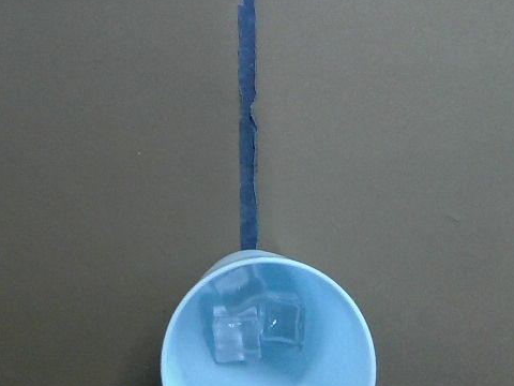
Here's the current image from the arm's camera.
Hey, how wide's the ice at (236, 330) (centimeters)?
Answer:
approximately 2.4 centimeters
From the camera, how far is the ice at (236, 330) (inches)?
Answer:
approximately 10.0 inches
